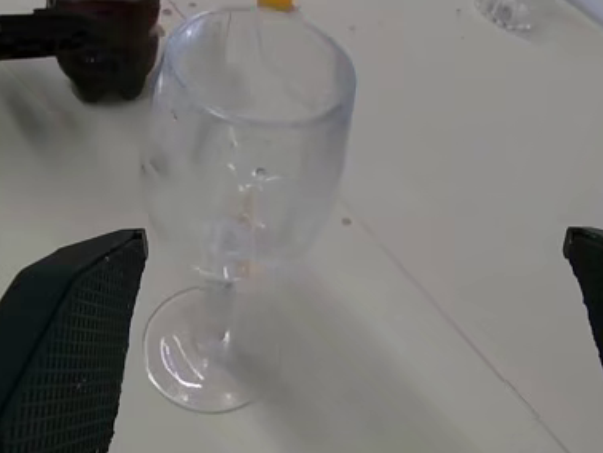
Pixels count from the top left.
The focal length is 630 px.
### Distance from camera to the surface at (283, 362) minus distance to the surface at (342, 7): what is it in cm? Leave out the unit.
-21.9

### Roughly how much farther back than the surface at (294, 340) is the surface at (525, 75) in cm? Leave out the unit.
20.1

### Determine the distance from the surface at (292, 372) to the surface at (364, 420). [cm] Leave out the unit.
4.1

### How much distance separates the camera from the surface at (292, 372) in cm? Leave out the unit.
31.2

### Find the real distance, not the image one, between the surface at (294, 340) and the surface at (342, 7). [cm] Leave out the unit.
32.7

